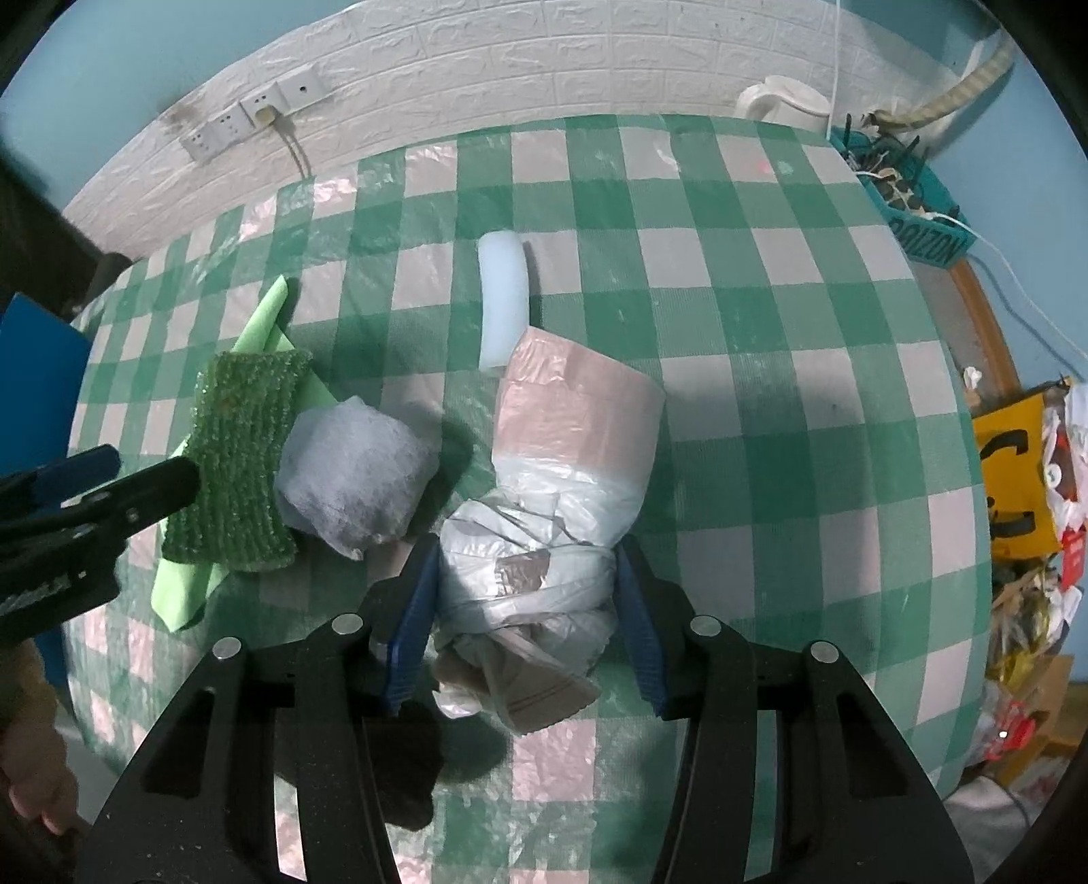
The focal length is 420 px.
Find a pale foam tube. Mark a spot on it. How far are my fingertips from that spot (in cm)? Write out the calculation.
Where the fingertips would meet: at (530, 556), depth ≈ 12.9 cm
Pale foam tube: at (504, 274), depth ≈ 16.8 cm
Ahead = object depth − fingertip depth = 16.8 − 12.9 = 3.9 cm
Right of the fingertips ≈ -1.1 cm
Down from the fingertips ≈ -10.7 cm
Distance = √(ahead² + right² + down²) = √(3.9² + (-1.1)² + (-10.7)²) = 11.4 cm
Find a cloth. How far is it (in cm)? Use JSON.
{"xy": [353, 477], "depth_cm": 12.9}
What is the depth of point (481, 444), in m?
0.16
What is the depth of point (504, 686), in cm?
8.8
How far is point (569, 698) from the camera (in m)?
0.09
